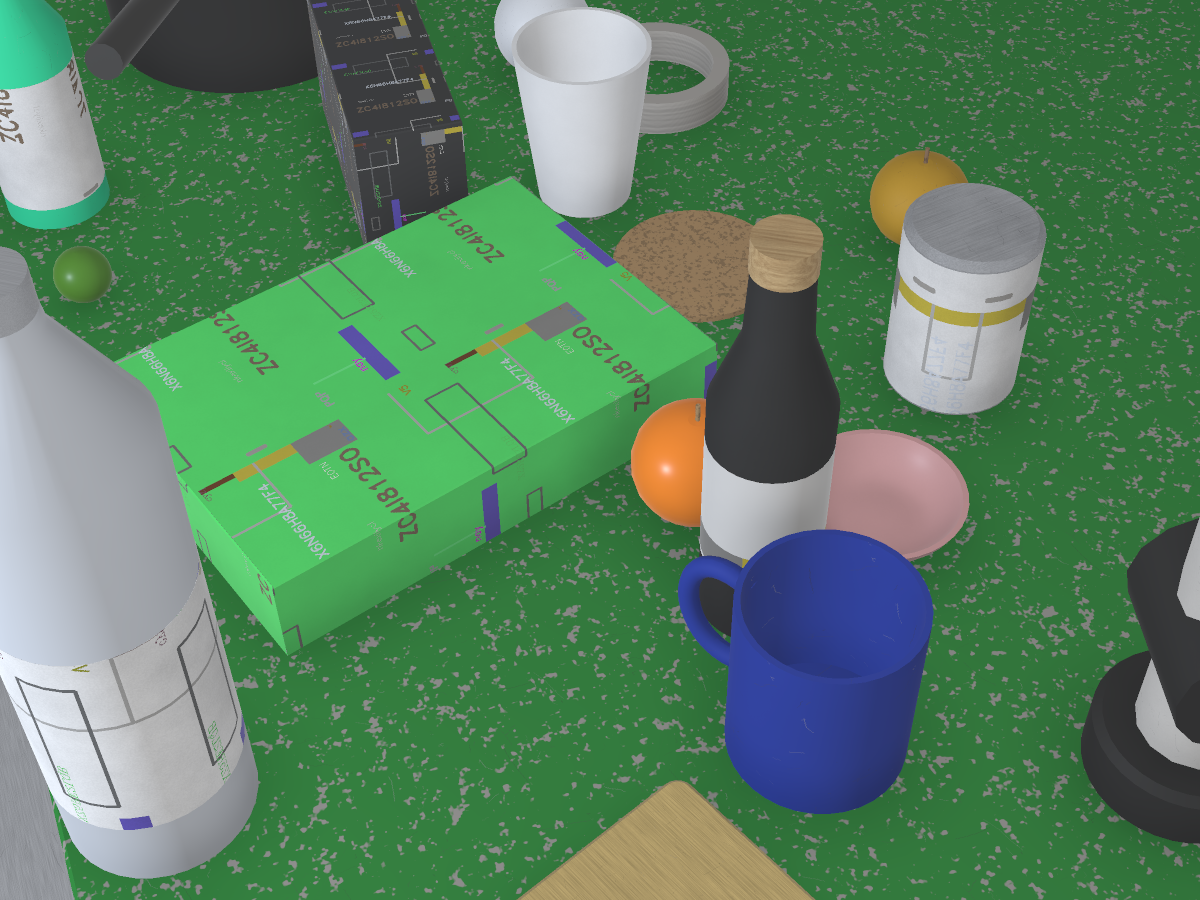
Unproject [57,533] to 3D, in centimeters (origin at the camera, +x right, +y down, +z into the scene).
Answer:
(-19.0, 2.9, 60.7)

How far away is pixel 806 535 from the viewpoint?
77.4 centimetres

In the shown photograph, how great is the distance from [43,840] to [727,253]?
36.47 inches

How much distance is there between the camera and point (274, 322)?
947 millimetres

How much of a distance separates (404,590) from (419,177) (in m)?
0.270

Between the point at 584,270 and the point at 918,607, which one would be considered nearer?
the point at 918,607

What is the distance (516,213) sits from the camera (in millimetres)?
1011

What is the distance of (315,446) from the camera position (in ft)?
2.889

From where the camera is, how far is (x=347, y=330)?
3.089 ft

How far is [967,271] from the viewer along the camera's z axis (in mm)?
887

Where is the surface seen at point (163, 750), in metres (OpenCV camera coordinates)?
(-0.179, 0.123, 0.710)

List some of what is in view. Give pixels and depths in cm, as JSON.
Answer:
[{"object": "can", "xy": [962, 297], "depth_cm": 89.9}, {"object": "box", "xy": [410, 403], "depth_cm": 90.2}]

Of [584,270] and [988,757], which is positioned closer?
[988,757]

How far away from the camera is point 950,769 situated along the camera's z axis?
80.4 centimetres

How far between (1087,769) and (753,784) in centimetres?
15.3

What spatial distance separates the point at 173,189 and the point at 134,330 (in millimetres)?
135

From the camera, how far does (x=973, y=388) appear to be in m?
0.945

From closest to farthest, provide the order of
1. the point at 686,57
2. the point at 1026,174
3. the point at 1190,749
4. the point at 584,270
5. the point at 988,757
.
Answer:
the point at 1190,749, the point at 988,757, the point at 584,270, the point at 1026,174, the point at 686,57
